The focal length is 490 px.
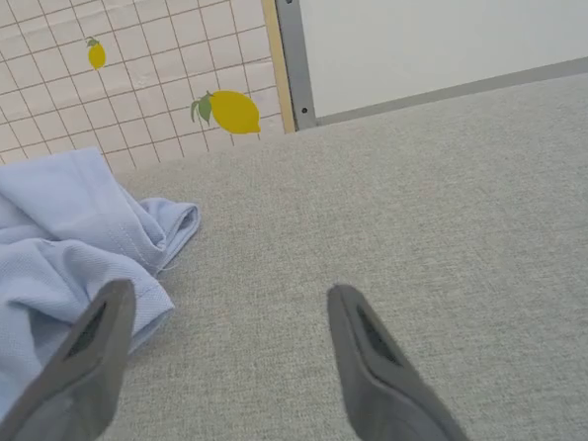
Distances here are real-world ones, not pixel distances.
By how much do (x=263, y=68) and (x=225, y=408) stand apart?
0.742 meters

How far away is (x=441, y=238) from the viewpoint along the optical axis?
0.251 m

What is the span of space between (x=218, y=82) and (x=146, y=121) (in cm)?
14.9

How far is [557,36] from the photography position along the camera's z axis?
1063 millimetres

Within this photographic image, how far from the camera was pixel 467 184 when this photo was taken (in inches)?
11.41

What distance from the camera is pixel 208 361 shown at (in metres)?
0.194

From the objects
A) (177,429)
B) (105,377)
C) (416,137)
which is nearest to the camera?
(105,377)

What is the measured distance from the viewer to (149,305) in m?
0.200

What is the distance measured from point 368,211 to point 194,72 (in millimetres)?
640

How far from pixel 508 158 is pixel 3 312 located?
283 mm

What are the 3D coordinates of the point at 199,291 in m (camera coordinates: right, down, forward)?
(-0.046, 0.034, 0.233)

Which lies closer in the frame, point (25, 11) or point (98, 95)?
point (25, 11)

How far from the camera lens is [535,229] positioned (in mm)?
253

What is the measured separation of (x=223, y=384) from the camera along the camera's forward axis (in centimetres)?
18.4

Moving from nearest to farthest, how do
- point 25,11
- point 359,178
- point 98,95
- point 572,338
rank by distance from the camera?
point 572,338
point 359,178
point 25,11
point 98,95

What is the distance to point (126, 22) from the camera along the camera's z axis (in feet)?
2.523

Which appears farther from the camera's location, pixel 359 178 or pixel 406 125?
pixel 406 125

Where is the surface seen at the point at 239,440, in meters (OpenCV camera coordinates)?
(-0.018, 0.076, 0.163)

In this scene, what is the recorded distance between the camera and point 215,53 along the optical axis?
817 mm

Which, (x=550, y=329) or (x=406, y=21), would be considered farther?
(x=406, y=21)

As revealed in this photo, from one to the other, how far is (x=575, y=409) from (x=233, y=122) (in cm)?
77.9

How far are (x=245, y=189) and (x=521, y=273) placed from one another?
161 mm

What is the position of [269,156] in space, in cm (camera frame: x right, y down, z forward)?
(-1.8, -4.5, 35.3)
